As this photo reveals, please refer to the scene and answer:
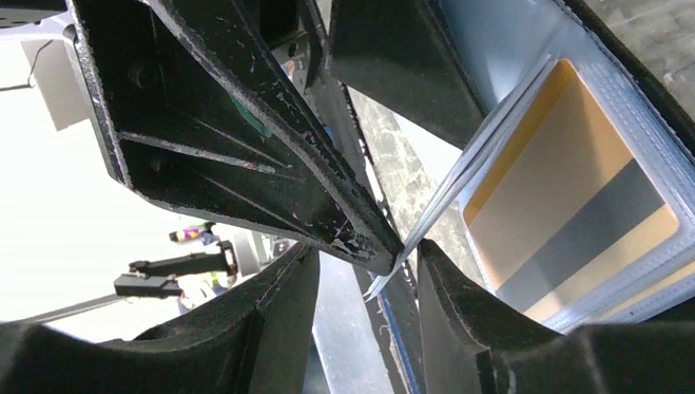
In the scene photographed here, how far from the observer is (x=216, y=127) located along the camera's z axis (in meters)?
0.126

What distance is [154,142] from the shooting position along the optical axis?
4.90 inches

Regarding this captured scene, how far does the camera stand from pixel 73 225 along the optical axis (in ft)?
9.029

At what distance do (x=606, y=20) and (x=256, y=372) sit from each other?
11.8 cm

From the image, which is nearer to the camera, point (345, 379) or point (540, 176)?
point (540, 176)

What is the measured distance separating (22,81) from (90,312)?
56.44 inches

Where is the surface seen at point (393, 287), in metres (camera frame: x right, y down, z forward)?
(0.034, 0.065, 0.327)

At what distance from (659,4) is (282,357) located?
0.115m

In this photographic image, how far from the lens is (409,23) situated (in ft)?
0.519

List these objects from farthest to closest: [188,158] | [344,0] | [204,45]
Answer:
[344,0], [188,158], [204,45]

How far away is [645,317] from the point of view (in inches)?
4.46

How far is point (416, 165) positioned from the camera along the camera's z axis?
9.77 inches

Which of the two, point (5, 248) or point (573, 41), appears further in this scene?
point (5, 248)

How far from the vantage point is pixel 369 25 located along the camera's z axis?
0.552 ft

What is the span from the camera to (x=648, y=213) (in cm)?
10.5

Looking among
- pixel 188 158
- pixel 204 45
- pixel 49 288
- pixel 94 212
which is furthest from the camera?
pixel 94 212

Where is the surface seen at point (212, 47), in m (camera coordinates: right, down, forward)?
(-0.028, -0.032, 0.099)

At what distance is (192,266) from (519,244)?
963 mm

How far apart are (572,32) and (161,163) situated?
12.1 centimetres

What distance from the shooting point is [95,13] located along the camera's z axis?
0.102 metres

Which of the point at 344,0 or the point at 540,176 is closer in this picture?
the point at 540,176

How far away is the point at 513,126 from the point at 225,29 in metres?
0.091

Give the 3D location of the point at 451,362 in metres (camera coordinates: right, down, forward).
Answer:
(0.015, 0.024, 0.065)
